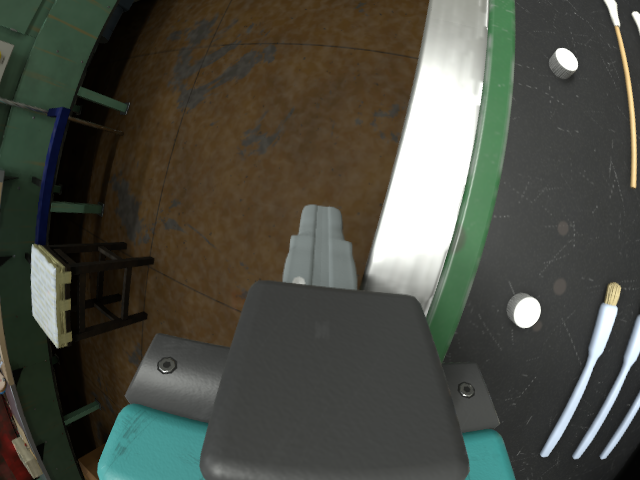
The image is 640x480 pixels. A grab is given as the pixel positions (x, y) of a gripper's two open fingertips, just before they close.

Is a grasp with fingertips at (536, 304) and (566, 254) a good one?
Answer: No

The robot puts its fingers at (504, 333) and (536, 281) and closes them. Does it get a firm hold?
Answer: Yes

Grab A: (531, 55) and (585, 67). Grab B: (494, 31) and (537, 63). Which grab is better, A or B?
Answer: A

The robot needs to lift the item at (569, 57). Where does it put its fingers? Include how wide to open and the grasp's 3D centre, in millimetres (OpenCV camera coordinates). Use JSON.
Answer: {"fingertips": [[541, 48], [579, 85]], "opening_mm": 44, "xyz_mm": [196, -142, 153]}

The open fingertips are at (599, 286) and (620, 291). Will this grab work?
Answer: No

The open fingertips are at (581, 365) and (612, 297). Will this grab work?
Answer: No

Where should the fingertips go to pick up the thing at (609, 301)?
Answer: [[568, 376], [593, 378]]

